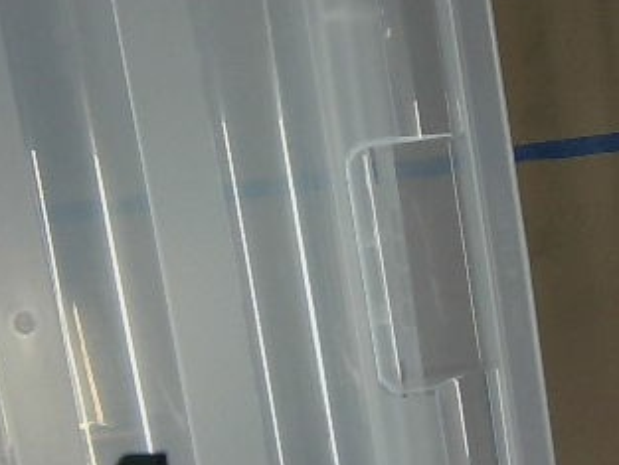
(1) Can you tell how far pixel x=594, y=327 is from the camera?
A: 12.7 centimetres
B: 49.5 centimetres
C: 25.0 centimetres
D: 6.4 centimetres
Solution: B: 49.5 centimetres
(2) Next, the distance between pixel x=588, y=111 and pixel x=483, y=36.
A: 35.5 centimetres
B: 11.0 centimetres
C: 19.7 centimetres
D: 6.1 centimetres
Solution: C: 19.7 centimetres
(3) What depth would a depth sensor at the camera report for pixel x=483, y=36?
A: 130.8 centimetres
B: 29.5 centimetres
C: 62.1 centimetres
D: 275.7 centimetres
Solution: B: 29.5 centimetres
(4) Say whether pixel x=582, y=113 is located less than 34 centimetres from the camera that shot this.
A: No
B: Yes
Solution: A: No
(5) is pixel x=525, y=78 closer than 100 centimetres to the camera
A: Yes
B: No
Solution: A: Yes
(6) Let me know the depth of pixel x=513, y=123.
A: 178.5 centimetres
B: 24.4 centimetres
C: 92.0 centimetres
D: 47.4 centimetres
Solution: D: 47.4 centimetres
